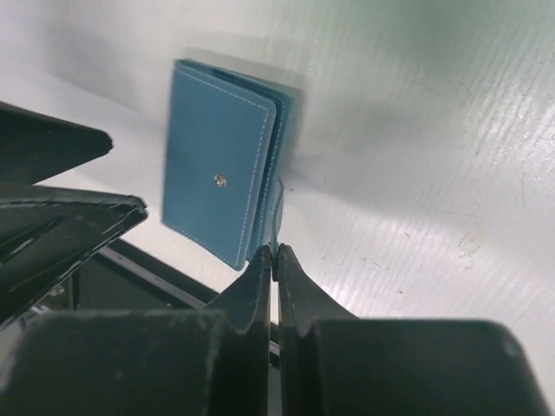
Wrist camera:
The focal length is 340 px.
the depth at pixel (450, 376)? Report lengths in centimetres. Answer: About 3.0 cm
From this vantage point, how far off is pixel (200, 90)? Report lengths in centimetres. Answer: About 17.8 cm
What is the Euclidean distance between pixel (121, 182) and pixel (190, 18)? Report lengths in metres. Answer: About 0.125 m
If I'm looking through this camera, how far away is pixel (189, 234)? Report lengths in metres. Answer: About 0.224 m
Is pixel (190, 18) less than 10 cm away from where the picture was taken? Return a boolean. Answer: False
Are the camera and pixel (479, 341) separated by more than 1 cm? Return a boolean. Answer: True
